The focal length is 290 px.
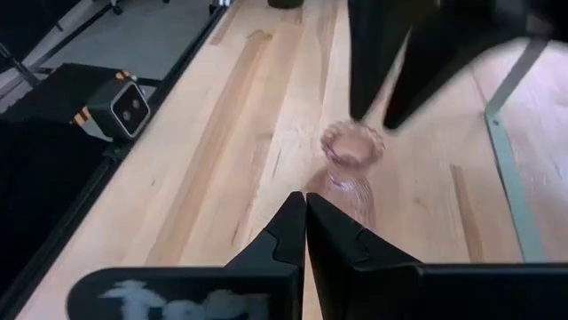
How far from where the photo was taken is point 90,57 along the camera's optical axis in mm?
1948

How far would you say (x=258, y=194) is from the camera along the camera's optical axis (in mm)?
263

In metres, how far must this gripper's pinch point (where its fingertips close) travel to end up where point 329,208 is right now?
0.020

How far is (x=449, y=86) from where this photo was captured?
356 millimetres

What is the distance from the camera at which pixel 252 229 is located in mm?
241

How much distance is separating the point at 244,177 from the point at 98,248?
13.2 cm

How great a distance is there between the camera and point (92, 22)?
2.260 m

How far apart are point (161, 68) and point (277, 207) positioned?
1.873m

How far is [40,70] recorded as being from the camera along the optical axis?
1.863 meters

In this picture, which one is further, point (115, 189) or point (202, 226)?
point (115, 189)

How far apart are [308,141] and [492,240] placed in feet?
0.590

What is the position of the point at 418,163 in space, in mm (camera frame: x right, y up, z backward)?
(132, -4, -282)

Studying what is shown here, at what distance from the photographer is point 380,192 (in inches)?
10.33

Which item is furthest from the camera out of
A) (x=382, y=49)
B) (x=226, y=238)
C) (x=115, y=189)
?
(x=115, y=189)

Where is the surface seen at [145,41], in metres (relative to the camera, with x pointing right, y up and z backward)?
(-0.991, 0.848, -2.069)

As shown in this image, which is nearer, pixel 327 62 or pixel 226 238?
pixel 226 238

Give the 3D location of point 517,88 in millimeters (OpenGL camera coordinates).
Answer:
(289, 87, -353)

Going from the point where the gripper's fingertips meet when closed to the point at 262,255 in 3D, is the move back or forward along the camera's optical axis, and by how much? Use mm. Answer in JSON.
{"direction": "back", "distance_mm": 47}

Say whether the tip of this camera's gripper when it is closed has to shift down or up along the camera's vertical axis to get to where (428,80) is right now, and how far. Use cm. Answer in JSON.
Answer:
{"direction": "up", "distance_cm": 6.1}

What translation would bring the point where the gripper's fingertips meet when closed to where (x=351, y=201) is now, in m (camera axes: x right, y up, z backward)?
(0.050, -0.018, -0.148)

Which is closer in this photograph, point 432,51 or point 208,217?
point 432,51

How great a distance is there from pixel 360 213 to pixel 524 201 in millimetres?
147

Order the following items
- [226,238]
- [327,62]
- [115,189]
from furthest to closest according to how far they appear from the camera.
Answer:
[327,62], [115,189], [226,238]

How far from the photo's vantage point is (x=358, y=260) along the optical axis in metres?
0.060

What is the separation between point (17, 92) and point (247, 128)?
212.2 centimetres

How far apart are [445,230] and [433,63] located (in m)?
0.148

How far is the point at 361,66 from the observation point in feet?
0.509
